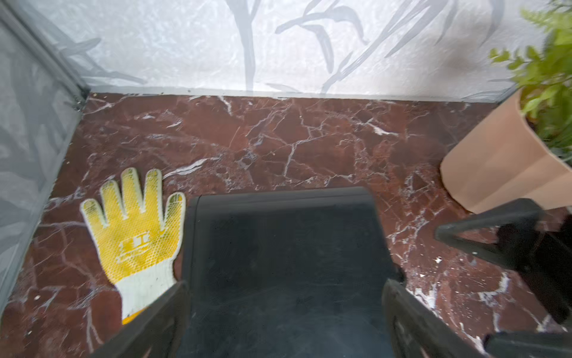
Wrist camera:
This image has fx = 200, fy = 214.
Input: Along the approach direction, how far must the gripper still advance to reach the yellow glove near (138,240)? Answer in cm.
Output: Around 18.8cm forward.
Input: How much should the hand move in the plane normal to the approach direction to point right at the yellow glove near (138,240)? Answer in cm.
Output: It's 24.0cm left and 14.6cm down in the gripper's frame.
